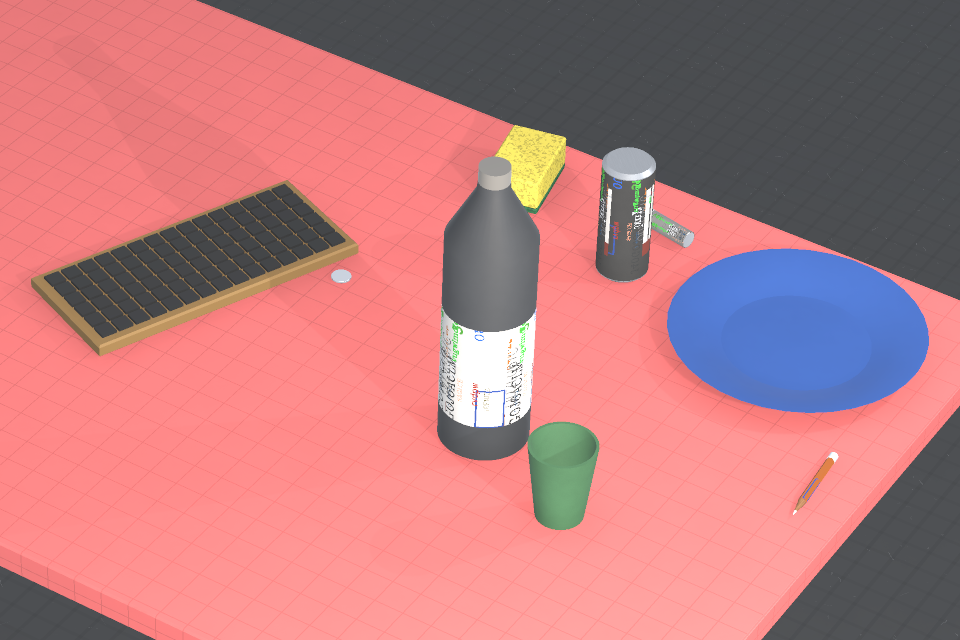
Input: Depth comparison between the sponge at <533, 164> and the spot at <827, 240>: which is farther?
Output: Looks like the spot at <827, 240>.
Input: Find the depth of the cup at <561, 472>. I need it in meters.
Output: About 3.57 m from the camera.
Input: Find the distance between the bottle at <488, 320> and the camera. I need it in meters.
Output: The depth is 3.59 m.
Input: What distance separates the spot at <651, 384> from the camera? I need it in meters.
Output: Estimated at 3.80 m.
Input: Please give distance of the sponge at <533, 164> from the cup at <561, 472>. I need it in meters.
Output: approx 0.53 m
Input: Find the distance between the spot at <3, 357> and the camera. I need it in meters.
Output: Its depth is about 3.80 m.
